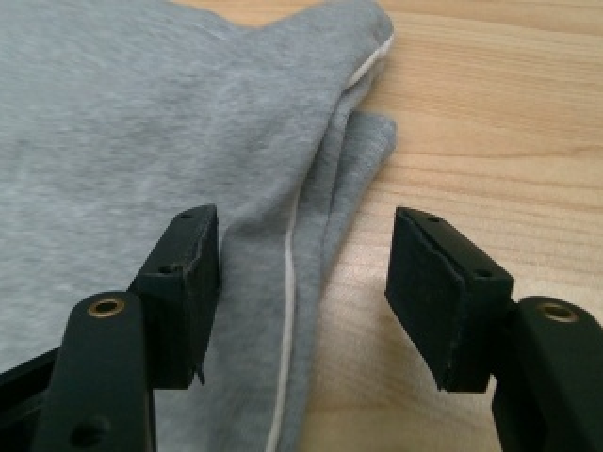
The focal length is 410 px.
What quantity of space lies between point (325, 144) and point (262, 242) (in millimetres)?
34

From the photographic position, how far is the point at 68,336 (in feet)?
0.192

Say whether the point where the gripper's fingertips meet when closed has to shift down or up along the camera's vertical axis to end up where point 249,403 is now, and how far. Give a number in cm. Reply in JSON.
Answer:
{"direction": "down", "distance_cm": 3.1}

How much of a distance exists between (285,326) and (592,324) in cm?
5.6

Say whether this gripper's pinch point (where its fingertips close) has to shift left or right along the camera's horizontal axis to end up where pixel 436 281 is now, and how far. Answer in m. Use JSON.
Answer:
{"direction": "right", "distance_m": 0.025}

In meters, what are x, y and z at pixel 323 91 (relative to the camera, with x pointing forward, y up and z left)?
(0.121, 0.040, -0.006)

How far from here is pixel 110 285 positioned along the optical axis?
3.94 inches

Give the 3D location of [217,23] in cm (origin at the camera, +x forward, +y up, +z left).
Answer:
(16.4, 8.2, 3.4)

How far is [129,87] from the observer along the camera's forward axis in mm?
149

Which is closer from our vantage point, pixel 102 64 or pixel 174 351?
pixel 174 351

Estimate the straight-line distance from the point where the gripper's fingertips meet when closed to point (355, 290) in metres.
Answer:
0.021

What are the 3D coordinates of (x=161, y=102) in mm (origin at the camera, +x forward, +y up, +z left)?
(140, 43, 49)

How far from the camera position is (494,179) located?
135mm

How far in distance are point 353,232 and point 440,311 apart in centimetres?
5.3

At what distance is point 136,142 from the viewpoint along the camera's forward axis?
0.427ft

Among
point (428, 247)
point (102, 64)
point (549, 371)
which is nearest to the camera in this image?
point (549, 371)

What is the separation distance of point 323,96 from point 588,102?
0.096 meters

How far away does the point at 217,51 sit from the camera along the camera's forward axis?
0.153 m

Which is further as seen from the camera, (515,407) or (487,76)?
(487,76)

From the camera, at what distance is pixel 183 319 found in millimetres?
69

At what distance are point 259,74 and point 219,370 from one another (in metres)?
0.094

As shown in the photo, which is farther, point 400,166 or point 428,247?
point 400,166

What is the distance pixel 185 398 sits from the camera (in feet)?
0.288

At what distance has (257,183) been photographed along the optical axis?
108 millimetres

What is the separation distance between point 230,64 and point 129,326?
111 millimetres

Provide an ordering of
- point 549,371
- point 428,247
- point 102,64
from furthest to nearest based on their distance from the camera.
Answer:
point 102,64 > point 428,247 > point 549,371

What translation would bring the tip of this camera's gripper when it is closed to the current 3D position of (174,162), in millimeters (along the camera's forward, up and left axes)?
(9, 26, 39)
